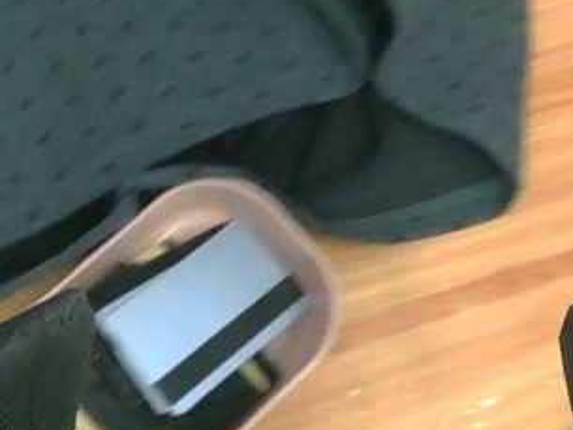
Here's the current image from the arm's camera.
Depth comparison between the spot at [558, 19] and the spot at [374, 329]: which is farther?
(1) the spot at [558, 19]
(2) the spot at [374, 329]
(1) the spot at [558, 19]
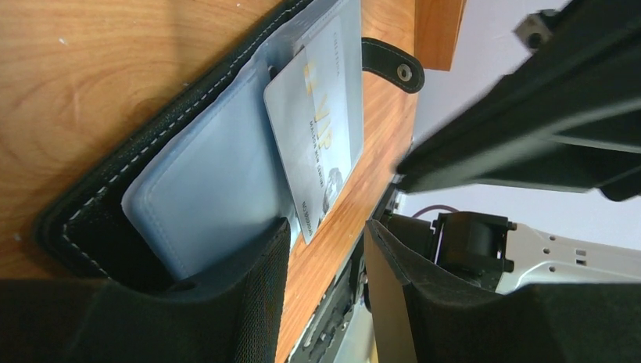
Depth comparison between the spot at [375, 136] and the spot at [217, 170]: which is farther?
(1) the spot at [217, 170]
(2) the spot at [375, 136]
(2) the spot at [375, 136]
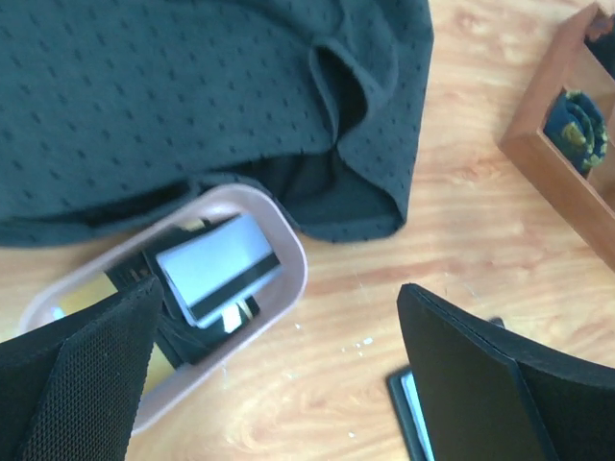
Depth comparison between the spot at [45, 130] and the spot at [339, 291]: which is farther?
(1) the spot at [45, 130]
(2) the spot at [339, 291]
(2) the spot at [339, 291]
